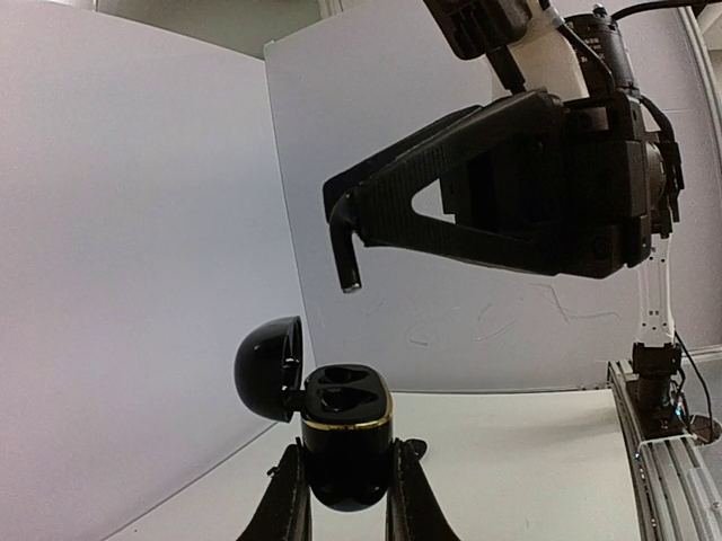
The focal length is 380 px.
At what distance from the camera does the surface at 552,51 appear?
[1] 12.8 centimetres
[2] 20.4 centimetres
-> [1] 12.8 centimetres
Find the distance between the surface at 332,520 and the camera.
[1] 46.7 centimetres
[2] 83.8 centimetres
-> [1] 46.7 centimetres
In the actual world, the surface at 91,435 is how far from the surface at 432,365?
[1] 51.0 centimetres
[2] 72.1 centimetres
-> [2] 72.1 centimetres
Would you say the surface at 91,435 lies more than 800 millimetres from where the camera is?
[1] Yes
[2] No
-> [2] No
